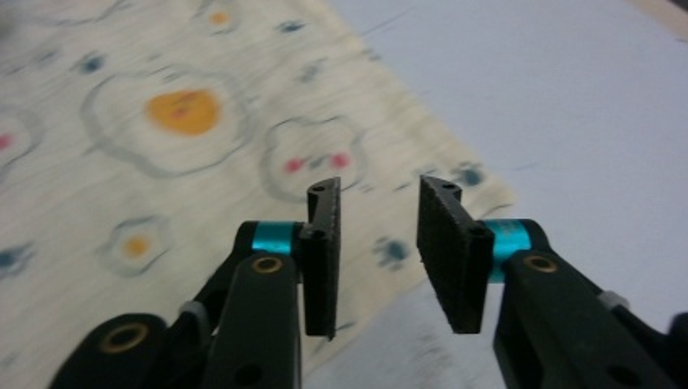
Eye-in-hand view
Input: Could you estimate how far the blurred cloth near (177,122) is from the camera in inches? Format: JSON
Output: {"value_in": 7.6}
Input: In terms of depth, which comes first from the camera: the spot at (195,180) or the spot at (275,62)? Format: JSON
Output: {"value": "spot at (195,180)"}
Input: Which has the lower depth value, the spot at (382,34) or the spot at (119,98)? Format: JSON
Output: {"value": "spot at (119,98)"}
Input: How far into the scene is the spot at (326,123), counting from the camera in inches? Format: JSON
Output: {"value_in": 7.8}
Input: Please tell me the depth of the spot at (627,106) as seen from the camera. [inches] Format: JSON
Output: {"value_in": 8.6}
Input: What's the camera depth reading for the spot at (177,120) in inches? Format: JSON
Output: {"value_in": 7.6}
